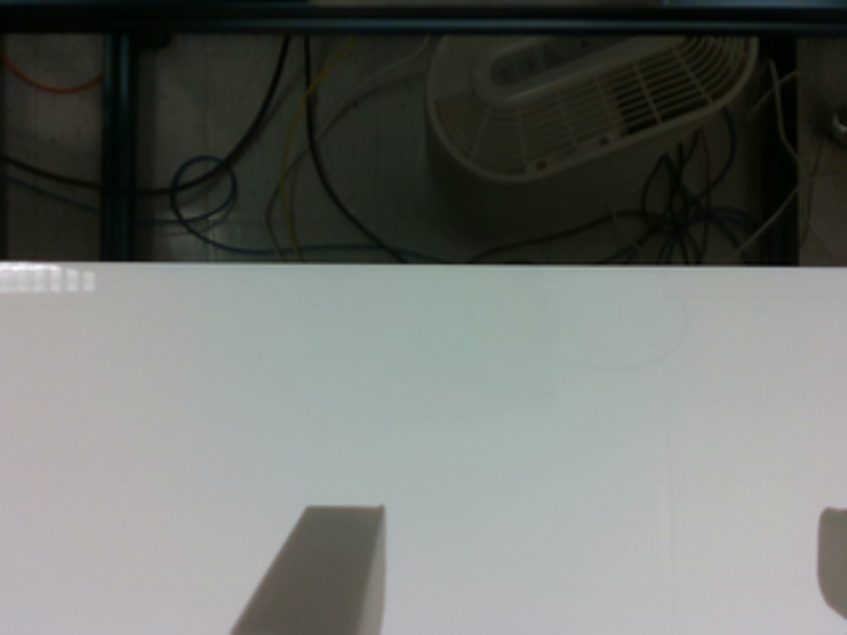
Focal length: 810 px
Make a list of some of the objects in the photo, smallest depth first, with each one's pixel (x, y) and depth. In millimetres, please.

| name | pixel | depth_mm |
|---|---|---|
| black metal frame | [779, 178] | 1395 |
| black cable | [602, 220] | 1406 |
| blue cable | [670, 244] | 1407 |
| yellow cable | [332, 64] | 1431 |
| black cable | [250, 136] | 1443 |

